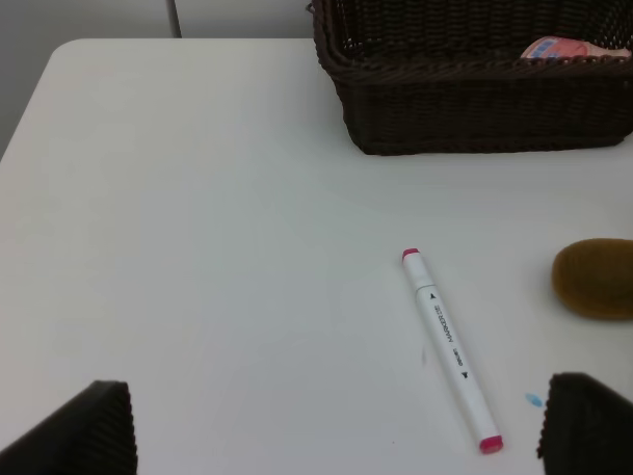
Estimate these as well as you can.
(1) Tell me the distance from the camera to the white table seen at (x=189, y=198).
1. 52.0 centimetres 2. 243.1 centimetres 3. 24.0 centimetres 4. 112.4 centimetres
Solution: 1
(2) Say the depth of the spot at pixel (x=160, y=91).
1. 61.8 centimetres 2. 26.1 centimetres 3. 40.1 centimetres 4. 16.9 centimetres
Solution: 1
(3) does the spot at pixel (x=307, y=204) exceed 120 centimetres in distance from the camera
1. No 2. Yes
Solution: 1
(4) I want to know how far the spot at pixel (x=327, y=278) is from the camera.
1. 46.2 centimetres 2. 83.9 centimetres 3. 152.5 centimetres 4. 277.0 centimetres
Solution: 1
